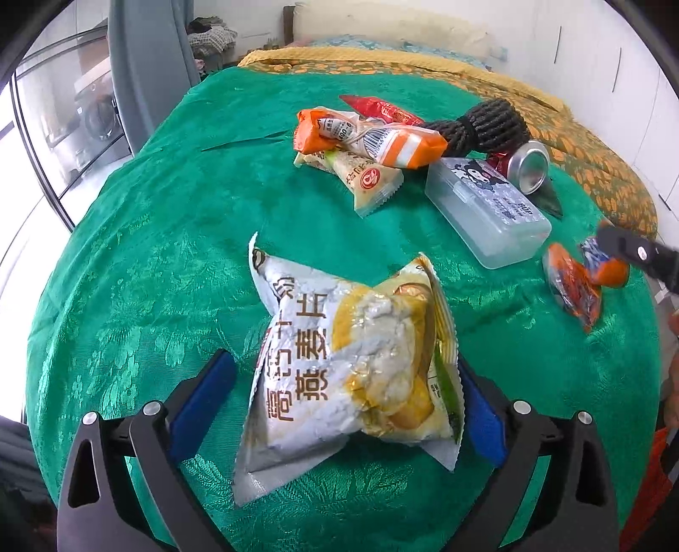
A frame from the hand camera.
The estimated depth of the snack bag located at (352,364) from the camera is 7 cm.
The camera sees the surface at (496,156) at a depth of 18 cm.
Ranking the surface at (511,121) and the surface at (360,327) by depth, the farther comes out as the surface at (511,121).
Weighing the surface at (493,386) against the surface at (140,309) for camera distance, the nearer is the surface at (493,386).
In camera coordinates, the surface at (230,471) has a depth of 8 cm.
